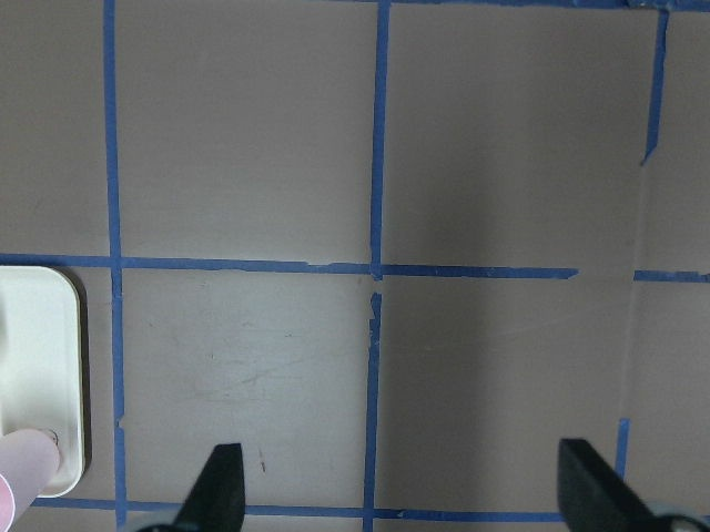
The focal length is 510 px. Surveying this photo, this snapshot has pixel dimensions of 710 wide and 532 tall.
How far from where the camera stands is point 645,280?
1.554ft

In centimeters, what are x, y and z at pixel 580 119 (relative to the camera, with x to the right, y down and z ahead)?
(19.8, -13.3, 45.8)

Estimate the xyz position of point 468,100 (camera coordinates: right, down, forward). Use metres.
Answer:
(0.098, -0.149, 0.456)

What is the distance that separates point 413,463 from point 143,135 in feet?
1.295

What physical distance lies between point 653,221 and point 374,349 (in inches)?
11.06

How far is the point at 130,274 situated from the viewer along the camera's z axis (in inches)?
18.74

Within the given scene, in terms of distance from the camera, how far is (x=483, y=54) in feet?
1.482

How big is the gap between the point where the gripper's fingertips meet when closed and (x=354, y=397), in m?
0.335

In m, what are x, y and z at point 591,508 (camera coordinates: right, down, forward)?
(0.056, 0.058, 0.124)

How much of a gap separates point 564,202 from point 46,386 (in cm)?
51.1

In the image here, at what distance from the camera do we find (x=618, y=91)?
0.455 meters

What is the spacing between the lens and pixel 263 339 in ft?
1.582

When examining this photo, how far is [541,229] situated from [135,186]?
0.371 meters

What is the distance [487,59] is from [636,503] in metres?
0.417

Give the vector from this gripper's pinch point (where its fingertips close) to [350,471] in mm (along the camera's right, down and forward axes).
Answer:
(-20, 139, 336)

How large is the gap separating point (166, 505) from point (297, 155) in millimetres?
362

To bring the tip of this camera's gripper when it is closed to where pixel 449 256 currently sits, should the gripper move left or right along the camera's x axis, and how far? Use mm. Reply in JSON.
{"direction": "right", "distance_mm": 72}

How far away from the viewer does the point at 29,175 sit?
0.466m

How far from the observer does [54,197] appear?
1.536 feet

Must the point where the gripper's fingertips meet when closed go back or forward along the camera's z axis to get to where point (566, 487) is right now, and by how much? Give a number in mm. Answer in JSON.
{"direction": "back", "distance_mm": 20}

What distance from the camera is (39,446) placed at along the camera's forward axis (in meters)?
0.472

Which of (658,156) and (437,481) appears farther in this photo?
(437,481)

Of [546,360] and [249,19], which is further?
[546,360]

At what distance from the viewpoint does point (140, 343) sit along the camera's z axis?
48.4cm

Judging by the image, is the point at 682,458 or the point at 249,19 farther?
the point at 682,458
